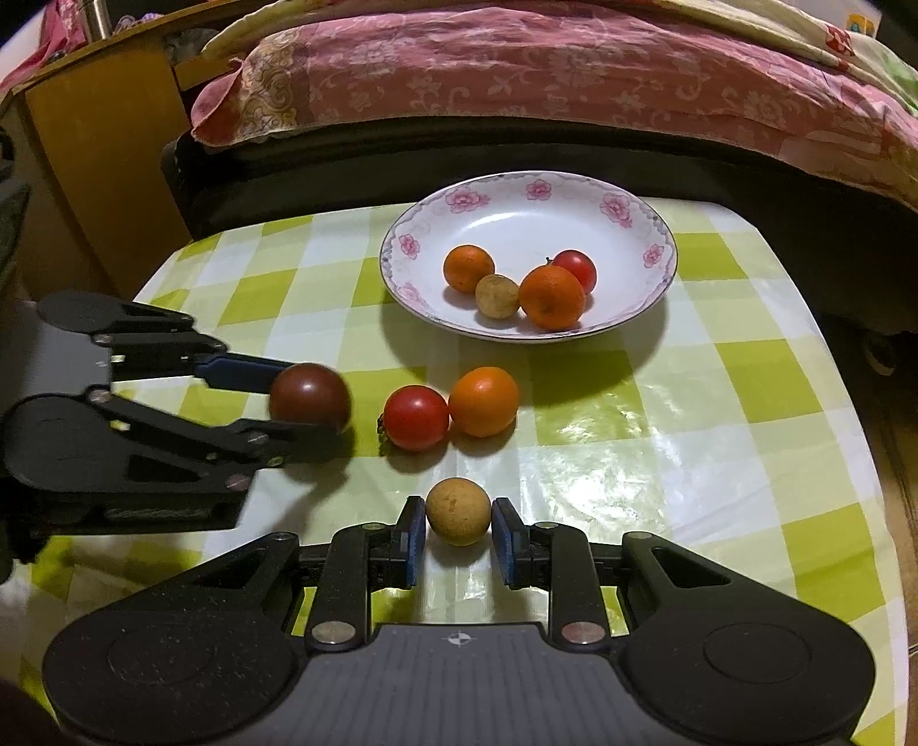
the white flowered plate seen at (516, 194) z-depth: 11.5 inches
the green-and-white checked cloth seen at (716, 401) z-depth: 7.5 inches
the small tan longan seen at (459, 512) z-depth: 5.3 inches
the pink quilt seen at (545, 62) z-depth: 9.4 inches
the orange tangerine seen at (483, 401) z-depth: 7.3 inches
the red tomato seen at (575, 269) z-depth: 8.6 inches
